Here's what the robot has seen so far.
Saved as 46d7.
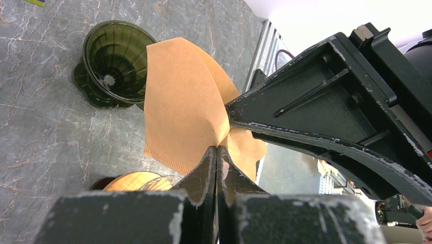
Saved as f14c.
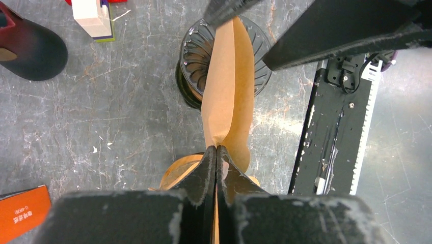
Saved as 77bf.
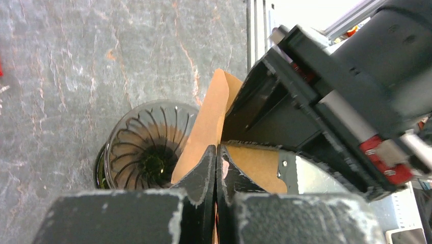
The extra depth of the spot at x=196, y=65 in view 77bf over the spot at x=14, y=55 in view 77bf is thirteen centimetres.
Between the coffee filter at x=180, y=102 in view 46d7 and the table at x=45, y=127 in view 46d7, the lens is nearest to the coffee filter.
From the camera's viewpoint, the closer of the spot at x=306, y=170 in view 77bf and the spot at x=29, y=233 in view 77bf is the spot at x=29, y=233 in view 77bf.
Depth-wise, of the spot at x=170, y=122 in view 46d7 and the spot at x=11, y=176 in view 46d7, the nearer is the spot at x=170, y=122 in view 46d7.
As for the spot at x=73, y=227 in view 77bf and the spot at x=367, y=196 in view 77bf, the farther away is the spot at x=367, y=196 in view 77bf.
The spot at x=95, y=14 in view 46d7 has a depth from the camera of thirty-three centimetres.
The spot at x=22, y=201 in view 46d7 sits twenty-five centimetres from the camera.
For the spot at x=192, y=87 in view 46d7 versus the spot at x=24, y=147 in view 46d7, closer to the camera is the spot at x=192, y=87 in view 46d7.
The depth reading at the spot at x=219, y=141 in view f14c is fourteen centimetres.
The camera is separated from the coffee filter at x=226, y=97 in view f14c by fourteen centimetres.
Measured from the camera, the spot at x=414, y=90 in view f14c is forty-six centimetres away.
